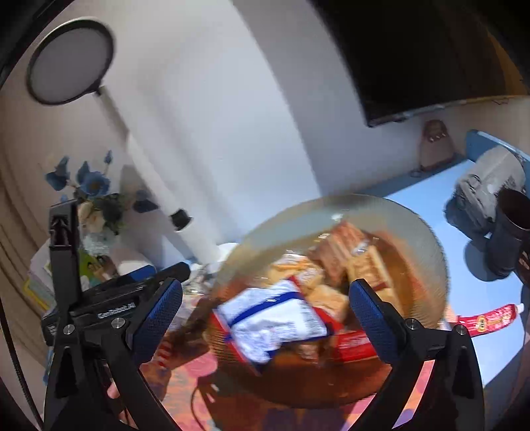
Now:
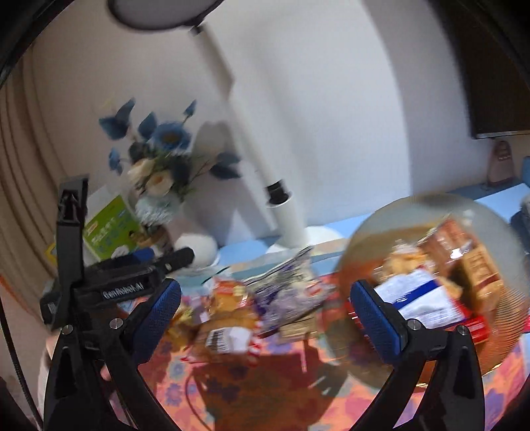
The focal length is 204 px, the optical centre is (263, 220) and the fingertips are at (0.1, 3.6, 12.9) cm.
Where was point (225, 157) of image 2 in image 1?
[142, 193]
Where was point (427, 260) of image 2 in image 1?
[309, 269]
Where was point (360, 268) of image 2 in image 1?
[245, 280]
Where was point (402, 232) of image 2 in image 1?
[298, 240]
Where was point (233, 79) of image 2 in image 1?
[127, 129]
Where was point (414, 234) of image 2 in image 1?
[310, 241]
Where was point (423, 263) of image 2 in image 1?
[300, 272]
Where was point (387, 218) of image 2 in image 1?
[277, 228]
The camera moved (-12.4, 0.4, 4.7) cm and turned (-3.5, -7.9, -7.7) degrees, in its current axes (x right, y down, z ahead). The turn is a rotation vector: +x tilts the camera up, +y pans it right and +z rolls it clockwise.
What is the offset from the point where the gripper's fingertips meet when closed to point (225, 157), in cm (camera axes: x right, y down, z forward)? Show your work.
Same point in image 1: (142, 193)
Lens distortion: too large to triangulate
Depth by eye ≈ 34.5 cm
Right of the camera ≈ -6.8 cm
Down from the camera ≈ -11.0 cm
From the fingertips = (right, down, depth) - fingertips = (-6.8, -11.0, 34.5) - (0.1, 3.6, 12.9) = (-6.9, -14.6, 21.6) cm
Between the fingers? no
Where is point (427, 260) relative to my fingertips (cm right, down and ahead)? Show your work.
Same point in image 1: (309, 269)
Lens distortion: too large to triangulate
Depth by eye ≈ 19.0 cm
Right of the camera ≈ 20.5 cm
Down from the camera ≈ 5.1 cm
From the fingertips = (right, down, depth) - fingertips = (20.5, 5.1, 19.0) - (0.1, 3.6, 12.9) = (20.4, 1.5, 6.1) cm
Between the fingers? no
